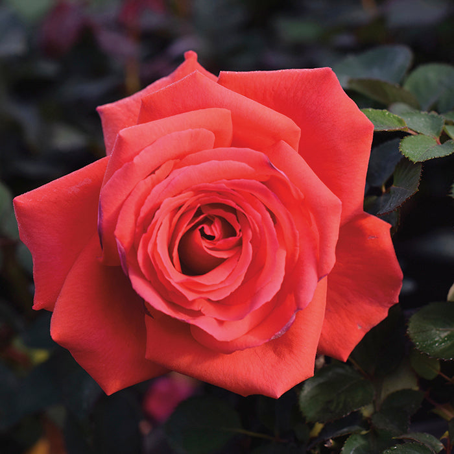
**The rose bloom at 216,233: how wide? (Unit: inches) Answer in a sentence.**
The real-world width of the rose bloom at 216,233 is close to 3.8 in.

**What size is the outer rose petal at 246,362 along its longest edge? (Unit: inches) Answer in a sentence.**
In the real world, the longest dimension of the outer rose petal at 246,362 is about 1.8 in.

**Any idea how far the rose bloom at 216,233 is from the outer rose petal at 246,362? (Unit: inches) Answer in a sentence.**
As the crow flies, the rose bloom at 216,233 to the outer rose petal at 246,362 is 1.4 in.

